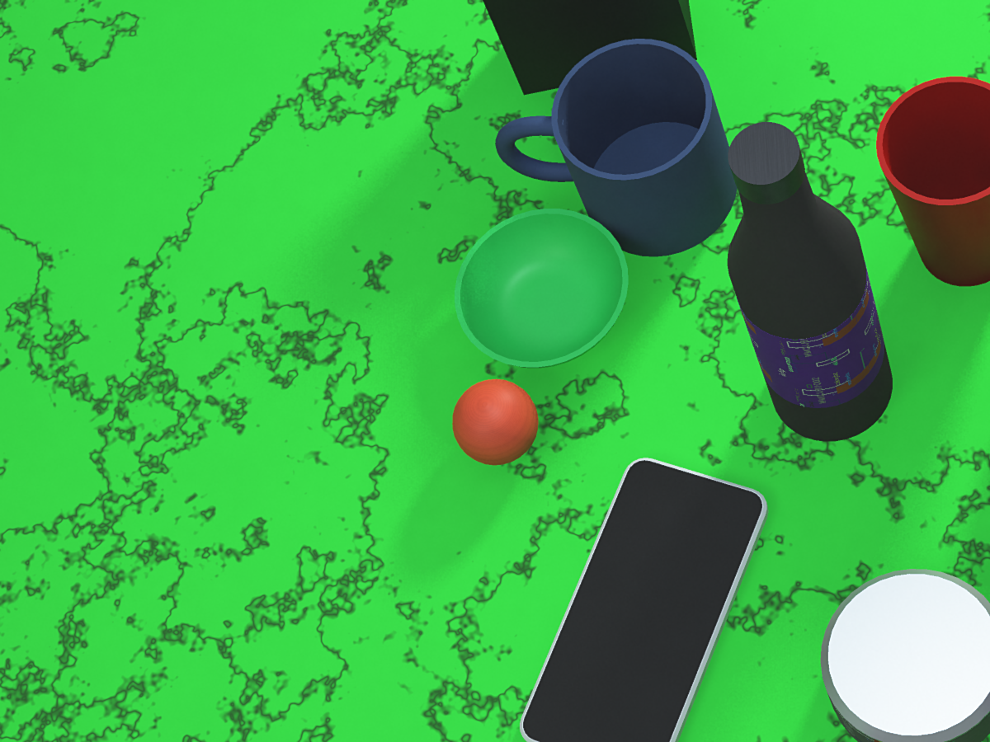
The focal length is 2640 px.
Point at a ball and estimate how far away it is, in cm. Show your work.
Location: (495, 422)
Edges: (452, 422), (537, 422)
Size in the image = 537 - 452 = 85 px
Physical size ≈ 4.2 cm
Depth = focal length × physical size / size in the image = 2640 × 4.2 / 85 = 130.4 cm
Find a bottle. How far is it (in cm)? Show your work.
Location: (804, 293)
Edges: (738, 302), (864, 260)
Size in the image = √((864 - 738)² + (302 - 260)²) = 133 px
Physical size ≈ 5.8 cm
Depth = focal length × physical size / size in the image = 2640 × 5.8 / 133 = 115.1 cm
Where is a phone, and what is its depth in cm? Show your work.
Location: (647, 608)
Edges: (575, 589), (715, 645)
Size in the image = √((715 - 575)² + (645 - 589)²) = 151 px
Physical size ≈ 7.5 cm
Depth = focal length × physical size / size in the image = 2640 × 7.5 / 151 = 131.1 cm
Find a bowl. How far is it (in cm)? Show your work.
Location: (541, 288)
Edges: (462, 328), (620, 249)
Size in the image = √((620 - 462)² + (328 - 249)²) = 177 px
Physical size ≈ 8.9 cm
Depth = focal length × physical size / size in the image = 2640 × 8.9 / 177 = 132.7 cm
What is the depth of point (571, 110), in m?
1.330
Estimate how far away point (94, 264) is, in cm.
143.3
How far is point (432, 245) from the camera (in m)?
1.388
